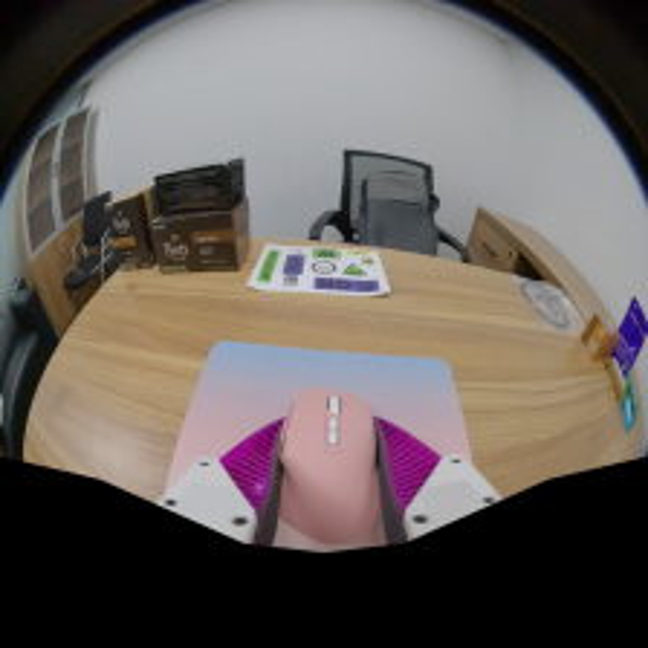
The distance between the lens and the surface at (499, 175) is forty-five inches.
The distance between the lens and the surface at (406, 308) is thirteen inches.
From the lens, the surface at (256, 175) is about fifty-two inches away.
